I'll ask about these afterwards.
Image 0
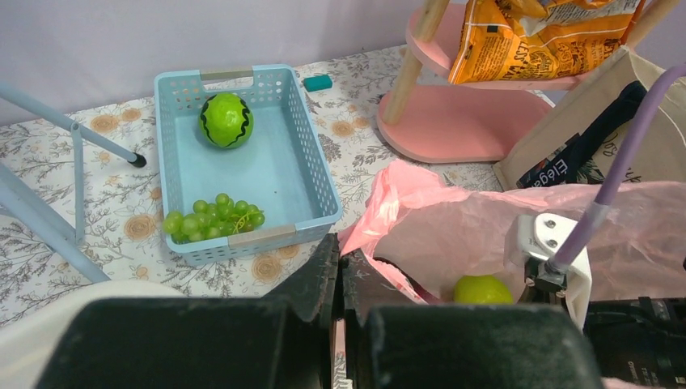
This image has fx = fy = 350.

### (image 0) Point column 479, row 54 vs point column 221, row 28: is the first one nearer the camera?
Yep

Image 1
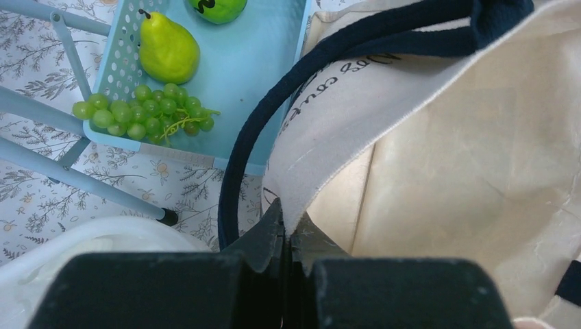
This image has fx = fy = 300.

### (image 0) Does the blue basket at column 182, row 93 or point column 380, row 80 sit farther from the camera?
Point column 380, row 80

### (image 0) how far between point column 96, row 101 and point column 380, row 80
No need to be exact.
51 cm

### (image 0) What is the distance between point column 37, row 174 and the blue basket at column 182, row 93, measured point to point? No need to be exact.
23 cm

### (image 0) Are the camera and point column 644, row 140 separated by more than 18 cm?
Yep

